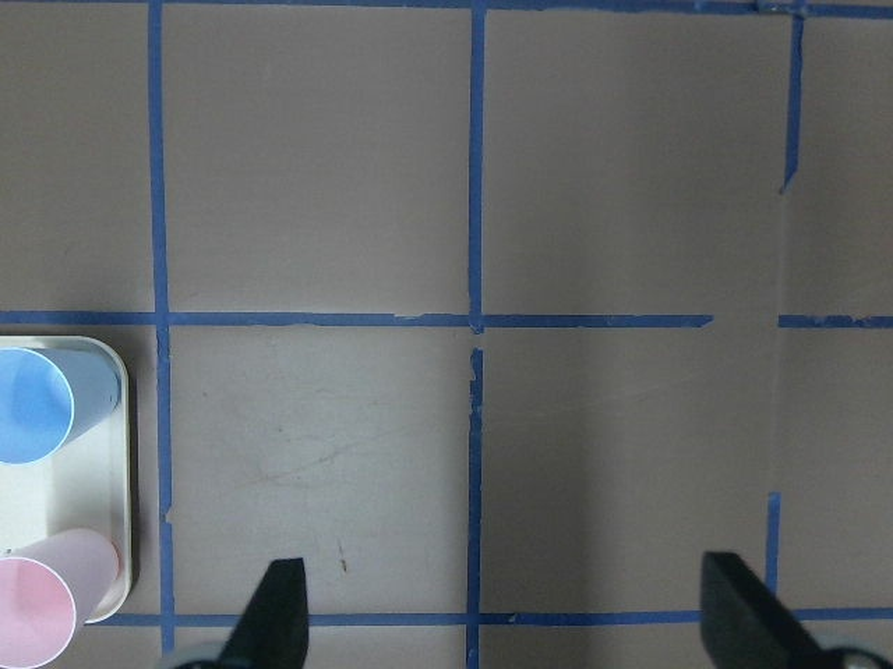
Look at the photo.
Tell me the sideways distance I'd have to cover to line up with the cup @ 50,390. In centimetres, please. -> Left: 31.4 cm
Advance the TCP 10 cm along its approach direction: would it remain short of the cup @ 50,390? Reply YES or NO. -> YES
